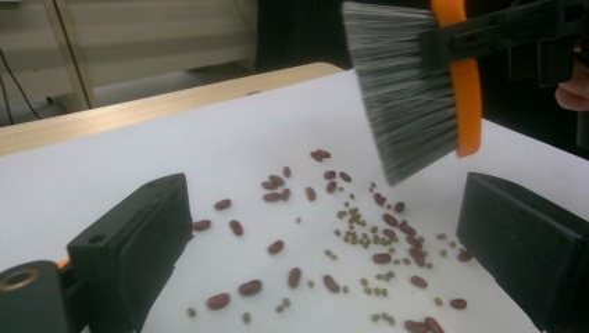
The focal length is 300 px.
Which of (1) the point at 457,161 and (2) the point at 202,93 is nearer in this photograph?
(1) the point at 457,161

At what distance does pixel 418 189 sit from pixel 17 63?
4.607 feet

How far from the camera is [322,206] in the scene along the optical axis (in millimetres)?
289

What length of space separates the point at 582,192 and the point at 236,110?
446mm

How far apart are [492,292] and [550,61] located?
0.17 m

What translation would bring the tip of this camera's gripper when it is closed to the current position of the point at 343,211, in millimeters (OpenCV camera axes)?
(36, 36, 169)

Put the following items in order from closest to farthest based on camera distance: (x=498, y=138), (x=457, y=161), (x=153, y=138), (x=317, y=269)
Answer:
(x=317, y=269), (x=153, y=138), (x=457, y=161), (x=498, y=138)

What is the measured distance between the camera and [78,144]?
1.038ft

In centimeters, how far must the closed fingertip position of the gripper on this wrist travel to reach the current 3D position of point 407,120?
12.5

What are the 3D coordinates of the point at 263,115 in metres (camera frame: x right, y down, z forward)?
(-0.042, -0.069, 0.416)

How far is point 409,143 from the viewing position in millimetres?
215

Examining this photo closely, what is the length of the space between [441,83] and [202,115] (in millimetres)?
293

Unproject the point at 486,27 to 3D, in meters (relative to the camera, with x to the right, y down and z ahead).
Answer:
(0.113, -0.081, 0.173)

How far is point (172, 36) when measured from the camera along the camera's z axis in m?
1.43

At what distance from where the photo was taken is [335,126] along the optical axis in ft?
1.36

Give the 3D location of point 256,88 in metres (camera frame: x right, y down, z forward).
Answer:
(-0.065, -0.138, 0.531)

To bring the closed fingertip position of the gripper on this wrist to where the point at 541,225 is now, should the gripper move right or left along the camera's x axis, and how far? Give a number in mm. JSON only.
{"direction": "right", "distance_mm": 43}

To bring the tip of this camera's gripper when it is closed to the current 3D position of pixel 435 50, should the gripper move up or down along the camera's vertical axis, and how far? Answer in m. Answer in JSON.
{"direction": "up", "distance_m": 0.078}

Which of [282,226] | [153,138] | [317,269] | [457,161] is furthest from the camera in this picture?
[457,161]

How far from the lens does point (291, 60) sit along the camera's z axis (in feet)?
4.98

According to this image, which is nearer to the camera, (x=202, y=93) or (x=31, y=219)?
(x=31, y=219)

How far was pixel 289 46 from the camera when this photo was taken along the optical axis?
148.3 centimetres

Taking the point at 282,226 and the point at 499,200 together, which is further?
the point at 282,226

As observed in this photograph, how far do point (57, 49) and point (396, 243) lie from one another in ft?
4.65

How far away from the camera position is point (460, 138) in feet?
0.69

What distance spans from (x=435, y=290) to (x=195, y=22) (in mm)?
1578

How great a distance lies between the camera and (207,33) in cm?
152.8
